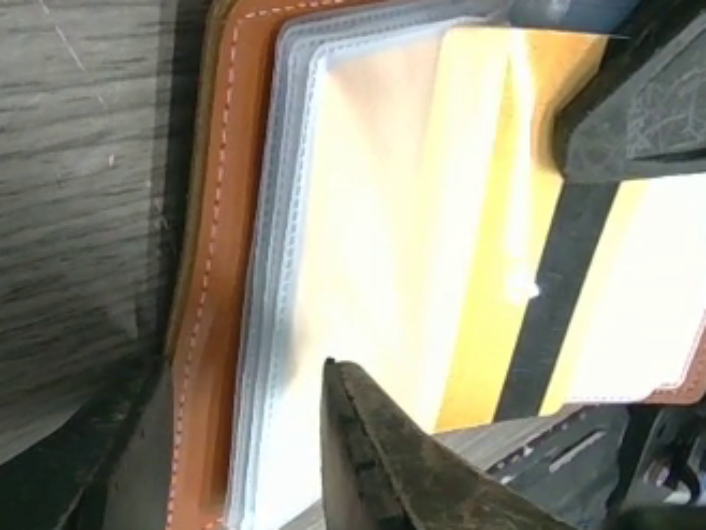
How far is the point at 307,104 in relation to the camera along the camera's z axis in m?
0.133

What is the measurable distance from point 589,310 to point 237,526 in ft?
0.284

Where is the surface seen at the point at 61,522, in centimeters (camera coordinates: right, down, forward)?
(-2.5, 2.2, 7.8)

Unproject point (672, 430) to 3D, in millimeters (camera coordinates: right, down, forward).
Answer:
(123, 64, 373)

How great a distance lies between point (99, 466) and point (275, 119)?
0.060 metres

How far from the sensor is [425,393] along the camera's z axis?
18.9 cm

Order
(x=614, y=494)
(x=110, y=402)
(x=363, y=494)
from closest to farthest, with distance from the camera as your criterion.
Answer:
(x=363, y=494), (x=110, y=402), (x=614, y=494)

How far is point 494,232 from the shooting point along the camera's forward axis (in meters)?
0.179

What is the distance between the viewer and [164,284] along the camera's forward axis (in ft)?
0.466

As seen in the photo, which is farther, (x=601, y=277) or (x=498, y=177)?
(x=601, y=277)

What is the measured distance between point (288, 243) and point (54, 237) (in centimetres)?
3.6

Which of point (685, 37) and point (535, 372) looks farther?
point (535, 372)

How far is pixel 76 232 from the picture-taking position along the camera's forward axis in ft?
0.408

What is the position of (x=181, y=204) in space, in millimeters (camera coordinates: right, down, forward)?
(-26, -9, 138)

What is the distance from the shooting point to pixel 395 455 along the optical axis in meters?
0.100

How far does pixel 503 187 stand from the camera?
0.176 metres

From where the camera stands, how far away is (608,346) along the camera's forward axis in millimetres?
209

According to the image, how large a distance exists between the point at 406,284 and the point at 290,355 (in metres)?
0.029

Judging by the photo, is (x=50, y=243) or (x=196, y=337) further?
(x=196, y=337)

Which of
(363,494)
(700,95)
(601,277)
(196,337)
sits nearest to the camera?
(363,494)

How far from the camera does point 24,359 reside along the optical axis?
0.415 feet

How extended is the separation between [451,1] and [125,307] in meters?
0.074

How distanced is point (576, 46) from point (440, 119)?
1.20 inches
